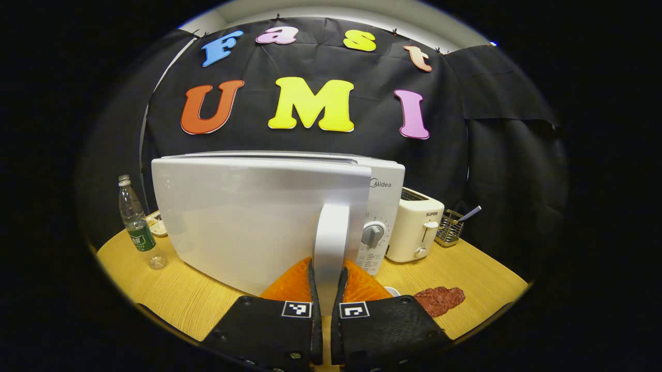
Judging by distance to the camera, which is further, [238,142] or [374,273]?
[238,142]

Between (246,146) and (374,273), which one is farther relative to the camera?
(246,146)

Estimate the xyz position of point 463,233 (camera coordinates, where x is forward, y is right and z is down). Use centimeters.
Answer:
(65.9, 74.7, 28.9)

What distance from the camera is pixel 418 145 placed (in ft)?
2.103

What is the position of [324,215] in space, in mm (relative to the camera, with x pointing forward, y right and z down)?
(121, -4, 23)

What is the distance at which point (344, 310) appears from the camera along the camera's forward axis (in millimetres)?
62

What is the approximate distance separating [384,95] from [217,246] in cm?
81.2

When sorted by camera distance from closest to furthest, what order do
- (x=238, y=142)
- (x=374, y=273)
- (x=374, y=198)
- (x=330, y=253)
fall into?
(x=330, y=253)
(x=374, y=198)
(x=374, y=273)
(x=238, y=142)

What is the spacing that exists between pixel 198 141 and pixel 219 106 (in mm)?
190

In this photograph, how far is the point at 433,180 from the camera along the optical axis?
0.663 m

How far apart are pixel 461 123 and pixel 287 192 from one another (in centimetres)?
100.2

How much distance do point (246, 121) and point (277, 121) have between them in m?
0.132

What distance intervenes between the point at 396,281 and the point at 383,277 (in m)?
0.029

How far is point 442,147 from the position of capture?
645 mm

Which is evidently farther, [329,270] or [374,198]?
[374,198]

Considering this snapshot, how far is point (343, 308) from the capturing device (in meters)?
0.063

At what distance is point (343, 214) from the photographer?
4.86 inches

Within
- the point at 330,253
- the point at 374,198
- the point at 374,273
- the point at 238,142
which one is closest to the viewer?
the point at 330,253

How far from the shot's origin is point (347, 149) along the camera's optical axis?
630mm

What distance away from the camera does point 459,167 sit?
0.662m

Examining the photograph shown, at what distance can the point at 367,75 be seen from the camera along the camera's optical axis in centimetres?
58.8

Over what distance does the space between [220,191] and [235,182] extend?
0.023 metres

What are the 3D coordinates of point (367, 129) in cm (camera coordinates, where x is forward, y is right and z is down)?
(62.4, 15.8, -27.2)
